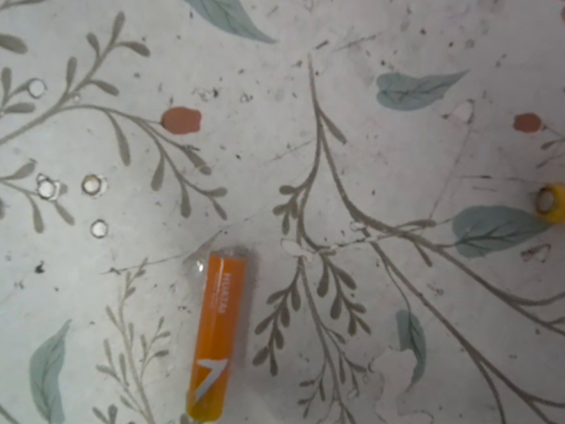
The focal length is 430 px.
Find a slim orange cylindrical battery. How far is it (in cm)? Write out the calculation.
Location: (227, 269)
Edge pixels: (203, 422), (228, 257)
Size in the image = sqrt((228 - 203)^2 + (422 - 257)^2) = 167 px
Real size: about 4.3 cm
Distance = focal length * real size / size in the image = 430 * 4.3 / 167 = 11.1 cm
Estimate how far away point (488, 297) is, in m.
0.13
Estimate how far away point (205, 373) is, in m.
0.12
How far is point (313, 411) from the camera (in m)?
0.13
